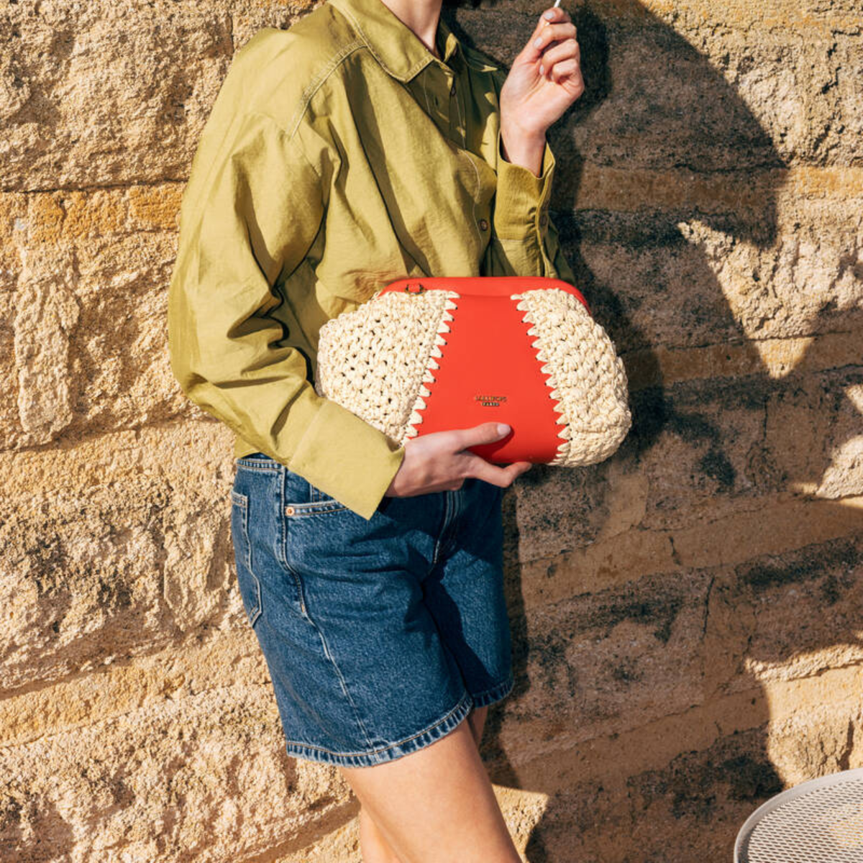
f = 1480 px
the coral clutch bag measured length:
36 cm
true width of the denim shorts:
40 cm
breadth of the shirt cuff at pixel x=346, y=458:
11 cm
